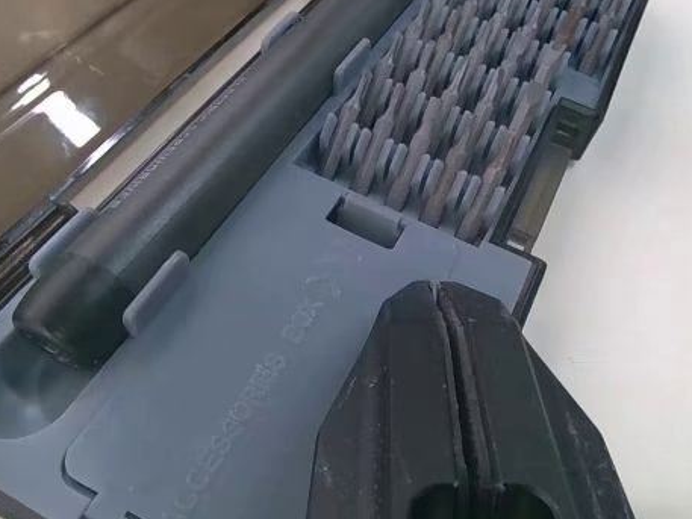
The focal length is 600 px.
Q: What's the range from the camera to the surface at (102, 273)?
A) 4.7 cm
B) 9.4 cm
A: B
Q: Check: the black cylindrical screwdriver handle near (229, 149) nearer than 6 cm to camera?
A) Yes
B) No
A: B
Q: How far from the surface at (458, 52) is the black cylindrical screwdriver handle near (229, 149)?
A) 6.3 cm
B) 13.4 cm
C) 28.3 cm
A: A
